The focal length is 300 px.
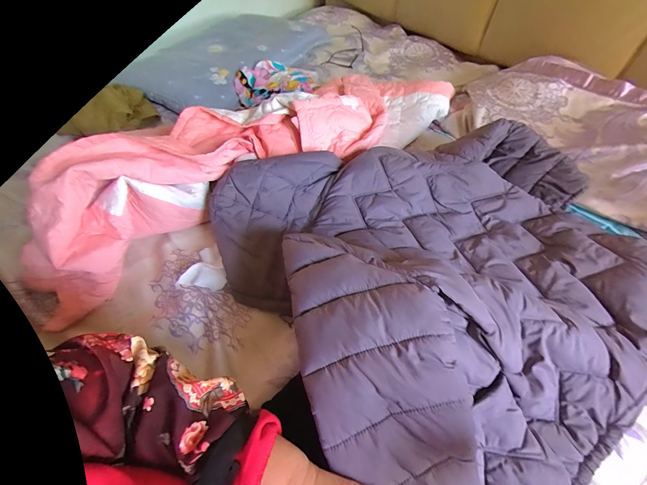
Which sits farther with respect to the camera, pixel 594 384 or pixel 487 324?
pixel 594 384

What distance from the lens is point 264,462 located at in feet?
0.89

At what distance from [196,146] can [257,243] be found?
27.1cm

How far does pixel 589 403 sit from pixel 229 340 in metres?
0.55

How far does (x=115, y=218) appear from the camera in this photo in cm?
57.0

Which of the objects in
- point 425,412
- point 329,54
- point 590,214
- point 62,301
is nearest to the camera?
point 425,412

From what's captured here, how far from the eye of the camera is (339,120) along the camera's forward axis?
721 millimetres

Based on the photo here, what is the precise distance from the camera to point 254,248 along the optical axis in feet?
1.97

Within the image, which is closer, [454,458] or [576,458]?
[454,458]

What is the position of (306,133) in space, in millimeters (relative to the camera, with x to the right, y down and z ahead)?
(-37, -248, 686)

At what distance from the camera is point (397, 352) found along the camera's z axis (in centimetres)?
33.0

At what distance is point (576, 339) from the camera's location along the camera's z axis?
0.43m

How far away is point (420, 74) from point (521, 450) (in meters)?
1.09

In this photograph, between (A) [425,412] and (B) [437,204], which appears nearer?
(A) [425,412]

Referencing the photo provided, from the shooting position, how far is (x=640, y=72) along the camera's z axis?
2.558ft

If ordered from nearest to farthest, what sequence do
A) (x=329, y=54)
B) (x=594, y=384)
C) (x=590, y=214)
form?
(x=594, y=384)
(x=590, y=214)
(x=329, y=54)

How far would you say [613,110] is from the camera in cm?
73.6

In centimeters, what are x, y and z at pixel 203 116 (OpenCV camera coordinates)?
(-26.5, -27.9, 67.0)

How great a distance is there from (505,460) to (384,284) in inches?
11.21

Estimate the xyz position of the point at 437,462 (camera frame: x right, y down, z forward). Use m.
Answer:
(0.125, 0.241, 0.331)

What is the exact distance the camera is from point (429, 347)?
330 millimetres

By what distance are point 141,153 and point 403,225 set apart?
1.765 feet

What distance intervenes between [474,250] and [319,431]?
440 mm
